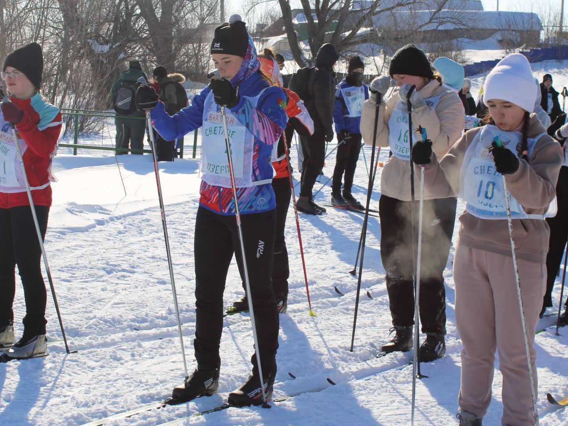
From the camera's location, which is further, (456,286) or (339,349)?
(339,349)

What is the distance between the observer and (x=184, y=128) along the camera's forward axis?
11.6 feet

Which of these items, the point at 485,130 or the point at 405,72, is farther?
the point at 405,72

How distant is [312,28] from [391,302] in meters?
27.5

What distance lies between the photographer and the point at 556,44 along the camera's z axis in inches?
1672

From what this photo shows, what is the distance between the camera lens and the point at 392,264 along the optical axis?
4180 millimetres

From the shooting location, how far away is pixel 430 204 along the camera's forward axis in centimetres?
407

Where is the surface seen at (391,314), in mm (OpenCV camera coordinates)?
(712, 670, 4410)

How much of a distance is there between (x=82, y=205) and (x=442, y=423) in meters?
5.23

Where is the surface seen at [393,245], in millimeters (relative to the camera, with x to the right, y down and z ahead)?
(692, 205, 4194)

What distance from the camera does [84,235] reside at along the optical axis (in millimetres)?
6420

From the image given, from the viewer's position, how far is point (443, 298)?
4.19m

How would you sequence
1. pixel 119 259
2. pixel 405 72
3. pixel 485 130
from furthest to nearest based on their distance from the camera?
pixel 119 259, pixel 405 72, pixel 485 130

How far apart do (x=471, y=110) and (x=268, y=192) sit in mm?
10843

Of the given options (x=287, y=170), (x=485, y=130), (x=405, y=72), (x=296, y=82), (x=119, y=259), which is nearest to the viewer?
(x=485, y=130)

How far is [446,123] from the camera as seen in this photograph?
392 cm

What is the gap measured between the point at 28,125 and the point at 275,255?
1897mm

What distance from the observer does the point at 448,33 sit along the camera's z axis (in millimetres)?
33190

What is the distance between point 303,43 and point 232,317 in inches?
1700

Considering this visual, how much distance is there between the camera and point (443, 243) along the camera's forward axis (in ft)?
13.5

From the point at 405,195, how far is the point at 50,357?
2.31m

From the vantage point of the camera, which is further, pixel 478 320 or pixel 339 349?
pixel 339 349

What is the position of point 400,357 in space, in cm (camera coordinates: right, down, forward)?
(72, 89, 413)
